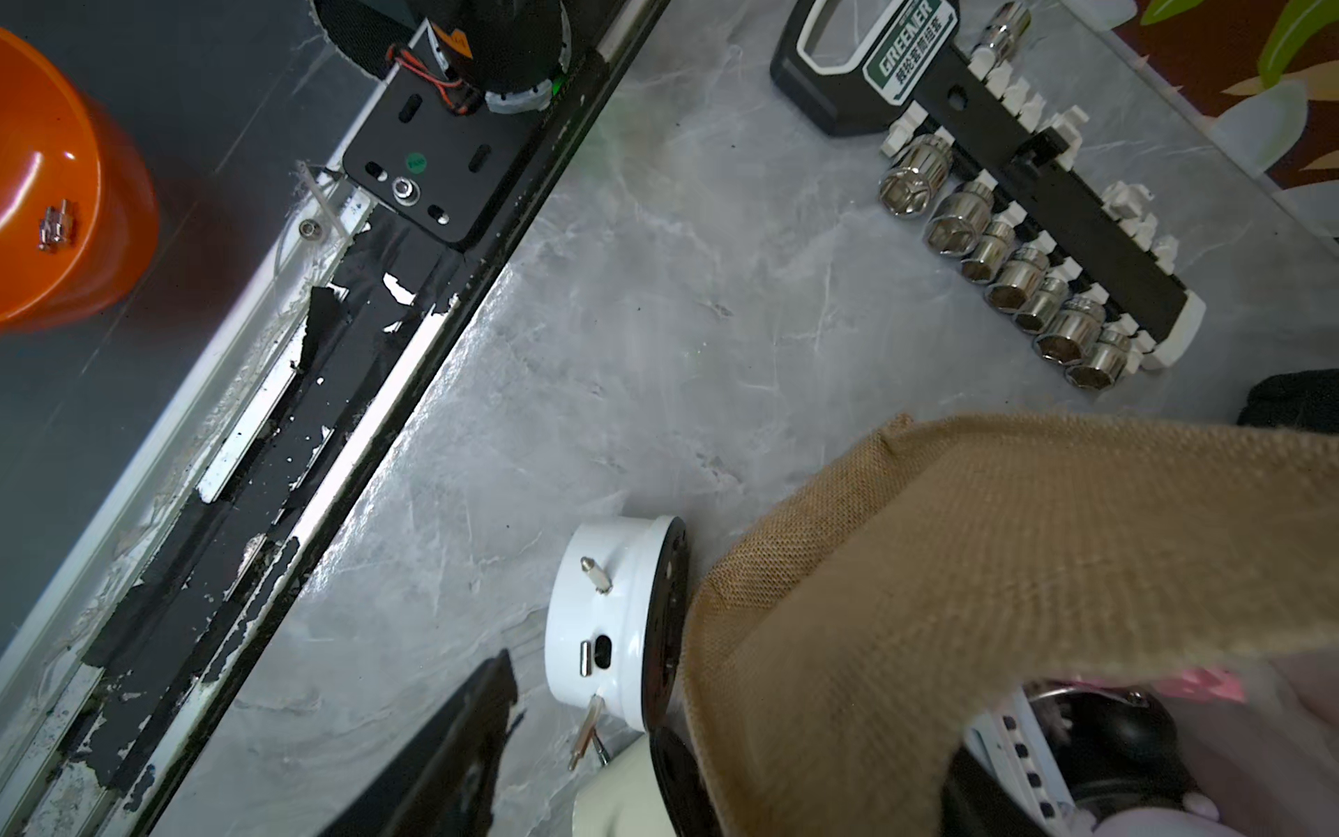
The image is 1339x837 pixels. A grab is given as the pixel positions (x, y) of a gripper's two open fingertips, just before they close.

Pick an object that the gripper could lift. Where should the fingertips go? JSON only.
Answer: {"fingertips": [[1000, 131], [1062, 182]]}

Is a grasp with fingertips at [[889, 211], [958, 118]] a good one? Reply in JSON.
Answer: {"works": true}

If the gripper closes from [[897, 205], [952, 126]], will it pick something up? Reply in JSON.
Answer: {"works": true}

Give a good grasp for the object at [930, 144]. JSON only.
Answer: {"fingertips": [[891, 203], [958, 133]]}

